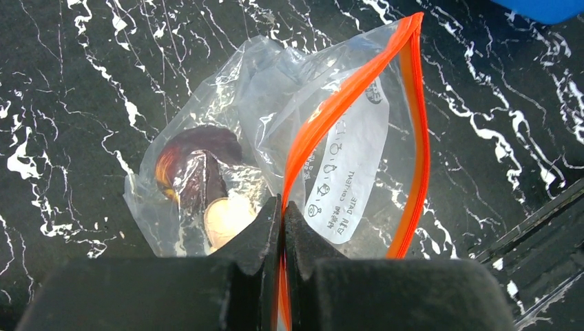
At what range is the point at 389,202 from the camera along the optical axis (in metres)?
0.330

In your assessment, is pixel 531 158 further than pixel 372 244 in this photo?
Yes

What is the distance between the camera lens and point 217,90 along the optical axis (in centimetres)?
33.7

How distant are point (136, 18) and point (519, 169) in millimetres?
483

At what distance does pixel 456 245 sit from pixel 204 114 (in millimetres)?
316

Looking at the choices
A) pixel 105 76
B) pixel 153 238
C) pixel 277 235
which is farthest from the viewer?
pixel 105 76

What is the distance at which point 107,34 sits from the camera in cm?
33.9

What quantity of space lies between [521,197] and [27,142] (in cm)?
55.5

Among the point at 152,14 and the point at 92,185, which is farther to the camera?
the point at 152,14

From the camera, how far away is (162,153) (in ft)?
1.055

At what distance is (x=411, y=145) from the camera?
1.120ft

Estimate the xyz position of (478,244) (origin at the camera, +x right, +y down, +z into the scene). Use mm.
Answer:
(215, 85, 330)

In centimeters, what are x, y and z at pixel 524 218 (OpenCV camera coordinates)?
(27.3, 5.7, 33.7)

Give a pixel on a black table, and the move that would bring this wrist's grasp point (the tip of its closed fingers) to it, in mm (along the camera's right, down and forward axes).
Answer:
[69, 69], offset (-242, -130, 181)

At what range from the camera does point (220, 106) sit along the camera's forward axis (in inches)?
13.17

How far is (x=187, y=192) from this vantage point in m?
0.316

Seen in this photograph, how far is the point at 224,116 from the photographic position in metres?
0.333

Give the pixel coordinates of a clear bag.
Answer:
[275, 89]

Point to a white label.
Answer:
(350,165)

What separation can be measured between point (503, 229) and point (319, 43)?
0.301 meters
